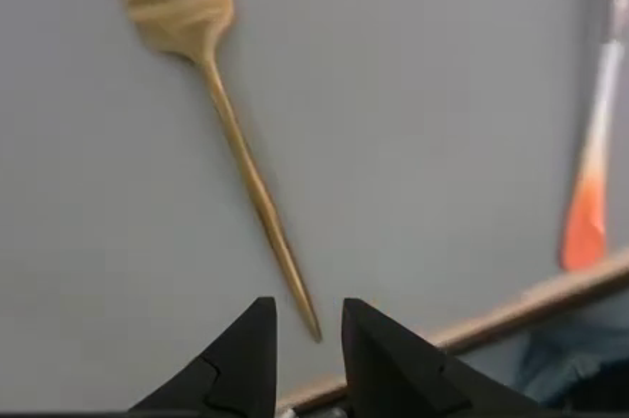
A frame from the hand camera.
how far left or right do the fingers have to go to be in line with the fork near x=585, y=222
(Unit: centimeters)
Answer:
12.3 centimeters right.
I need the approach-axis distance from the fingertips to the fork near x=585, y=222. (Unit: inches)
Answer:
About 3.4 inches.
